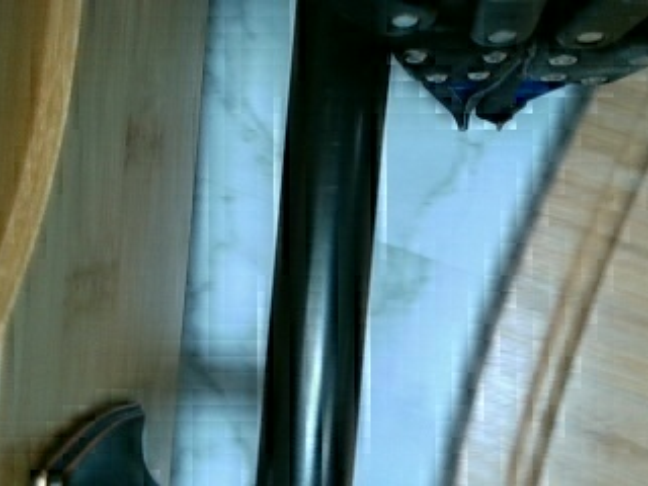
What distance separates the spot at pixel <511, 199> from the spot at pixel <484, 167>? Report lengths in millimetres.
About 14 millimetres
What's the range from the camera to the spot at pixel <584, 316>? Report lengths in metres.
About 0.185 metres
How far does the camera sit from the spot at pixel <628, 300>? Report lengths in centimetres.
About 18.3 centimetres
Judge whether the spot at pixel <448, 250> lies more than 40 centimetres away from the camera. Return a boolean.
False
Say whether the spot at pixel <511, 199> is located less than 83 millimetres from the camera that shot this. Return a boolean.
False
